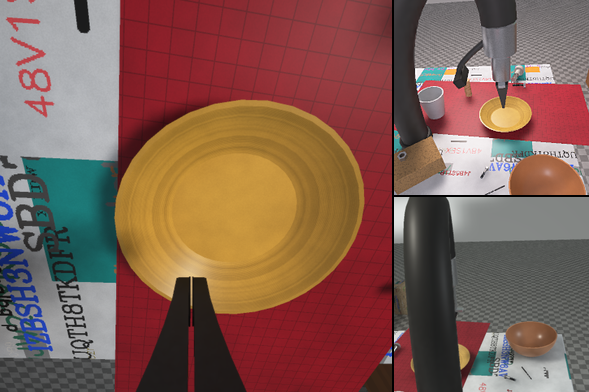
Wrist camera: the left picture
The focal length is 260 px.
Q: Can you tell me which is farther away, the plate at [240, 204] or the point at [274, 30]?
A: the plate at [240, 204]
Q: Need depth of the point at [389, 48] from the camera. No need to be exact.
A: 148 millimeters
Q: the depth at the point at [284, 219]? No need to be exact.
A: 192 millimeters
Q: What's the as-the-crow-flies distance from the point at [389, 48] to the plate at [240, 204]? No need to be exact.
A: 124 millimeters
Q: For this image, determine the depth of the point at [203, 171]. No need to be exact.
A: 175 millimeters
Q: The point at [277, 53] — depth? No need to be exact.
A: 148 millimeters
